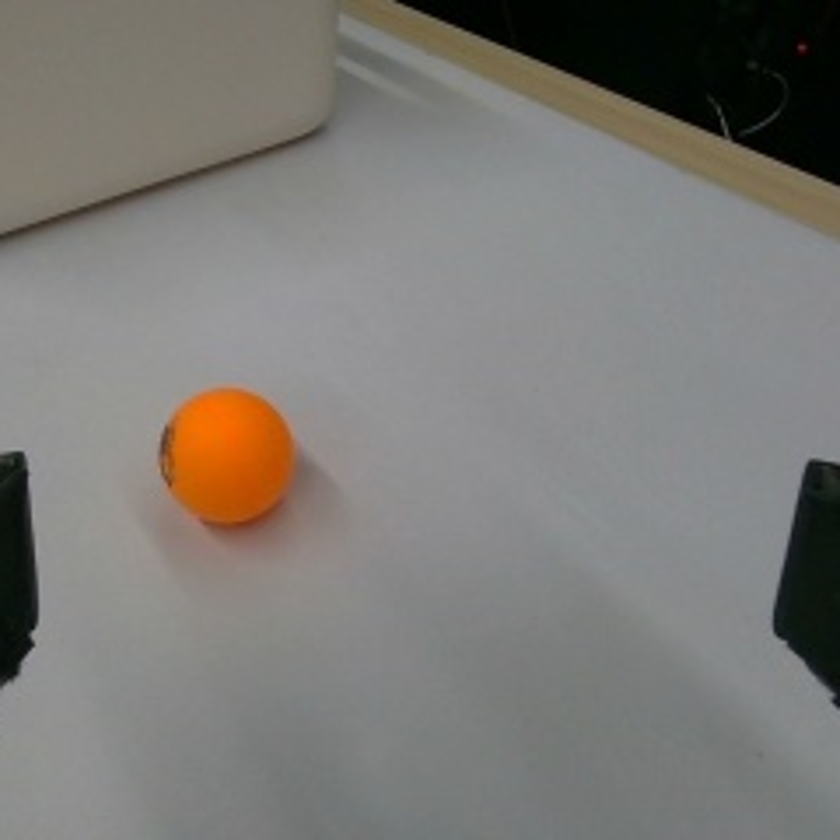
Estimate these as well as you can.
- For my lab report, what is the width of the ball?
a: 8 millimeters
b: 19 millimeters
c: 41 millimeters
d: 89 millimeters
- c
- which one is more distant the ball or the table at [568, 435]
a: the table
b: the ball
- a
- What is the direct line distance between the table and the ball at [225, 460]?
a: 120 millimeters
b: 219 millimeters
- a
